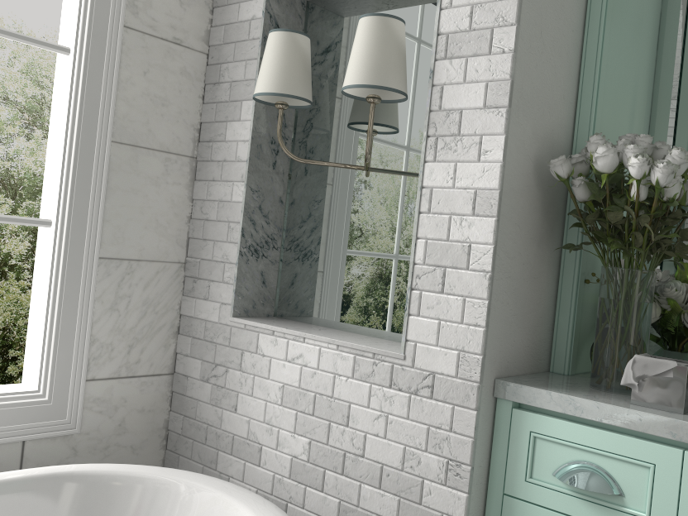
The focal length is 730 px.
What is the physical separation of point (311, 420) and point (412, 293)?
51 centimetres

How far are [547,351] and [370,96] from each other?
85 centimetres

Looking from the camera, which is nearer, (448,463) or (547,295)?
(448,463)

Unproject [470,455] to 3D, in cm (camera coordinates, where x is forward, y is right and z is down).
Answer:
(176, 31, 47)

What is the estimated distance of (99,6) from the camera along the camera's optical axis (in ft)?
7.35

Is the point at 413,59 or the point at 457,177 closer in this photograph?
the point at 457,177

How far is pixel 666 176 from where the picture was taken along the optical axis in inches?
63.6

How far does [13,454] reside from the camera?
2.18 metres

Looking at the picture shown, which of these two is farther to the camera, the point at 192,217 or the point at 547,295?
the point at 192,217

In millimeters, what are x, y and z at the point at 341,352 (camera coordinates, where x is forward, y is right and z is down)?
(2059, -5, 265)

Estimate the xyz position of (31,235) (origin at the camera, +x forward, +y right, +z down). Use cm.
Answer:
(736, -309, -23)

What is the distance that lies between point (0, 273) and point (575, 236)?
651 centimetres

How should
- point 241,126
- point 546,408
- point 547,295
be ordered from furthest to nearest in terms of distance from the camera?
point 241,126, point 547,295, point 546,408

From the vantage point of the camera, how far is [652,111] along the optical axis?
2.29 meters

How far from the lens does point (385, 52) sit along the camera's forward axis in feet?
6.27

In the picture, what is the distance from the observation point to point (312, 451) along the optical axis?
2111mm

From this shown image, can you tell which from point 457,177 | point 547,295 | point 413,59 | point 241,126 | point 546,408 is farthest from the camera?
point 241,126

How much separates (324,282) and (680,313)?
106 cm

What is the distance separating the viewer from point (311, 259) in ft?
7.92

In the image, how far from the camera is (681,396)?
62.2 inches

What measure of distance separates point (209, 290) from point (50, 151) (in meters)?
0.66

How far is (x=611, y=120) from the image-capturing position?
2.07 m

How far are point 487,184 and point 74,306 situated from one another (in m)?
1.32
